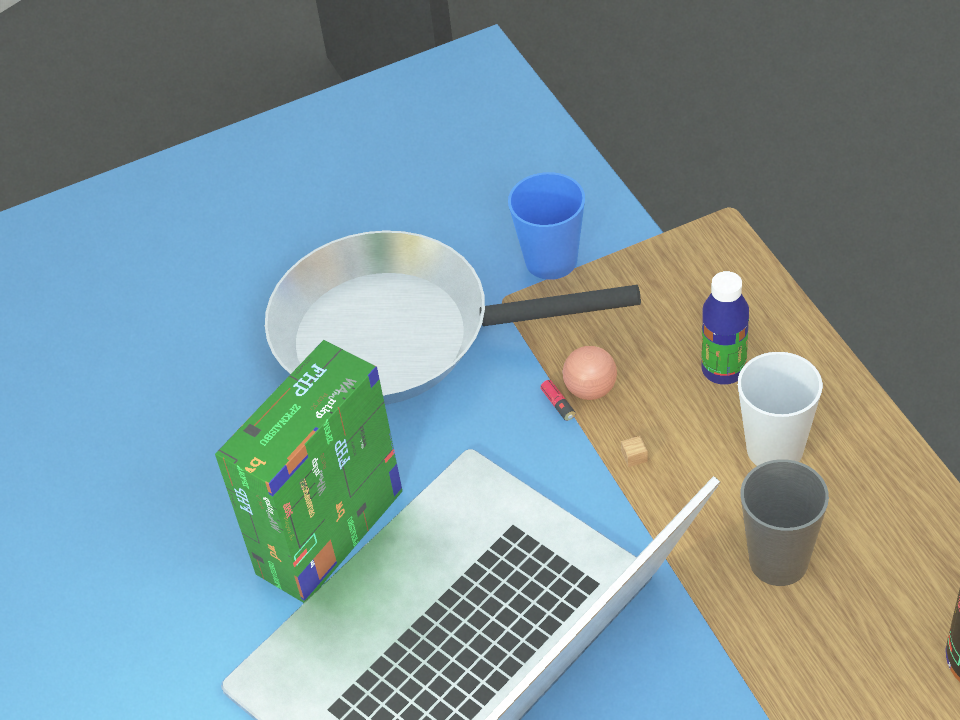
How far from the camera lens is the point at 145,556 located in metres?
1.736

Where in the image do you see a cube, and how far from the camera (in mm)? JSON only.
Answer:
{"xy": [634, 451], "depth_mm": 1740}

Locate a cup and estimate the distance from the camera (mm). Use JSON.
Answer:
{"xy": [544, 208], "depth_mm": 1930}

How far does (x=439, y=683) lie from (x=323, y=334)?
46.7cm

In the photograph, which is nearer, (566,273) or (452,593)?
(452,593)

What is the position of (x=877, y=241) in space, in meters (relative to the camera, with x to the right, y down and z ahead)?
(0.720, -0.215, 3.118)

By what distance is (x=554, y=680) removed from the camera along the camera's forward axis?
1.588 metres

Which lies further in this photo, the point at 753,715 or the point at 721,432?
the point at 721,432

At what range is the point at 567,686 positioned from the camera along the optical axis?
1601mm

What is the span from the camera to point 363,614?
165.6 cm

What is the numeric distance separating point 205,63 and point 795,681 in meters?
2.380

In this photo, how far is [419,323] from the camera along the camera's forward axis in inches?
74.81

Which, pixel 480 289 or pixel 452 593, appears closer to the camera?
pixel 452 593

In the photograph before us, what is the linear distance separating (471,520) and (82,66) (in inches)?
87.72

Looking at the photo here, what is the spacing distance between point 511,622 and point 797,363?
380 millimetres

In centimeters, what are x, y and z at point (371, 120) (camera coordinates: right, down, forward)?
(-13.4, -29.6, 212.7)

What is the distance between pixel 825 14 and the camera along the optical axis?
3.533 meters

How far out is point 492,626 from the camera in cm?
163.4

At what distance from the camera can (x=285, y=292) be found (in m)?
1.905
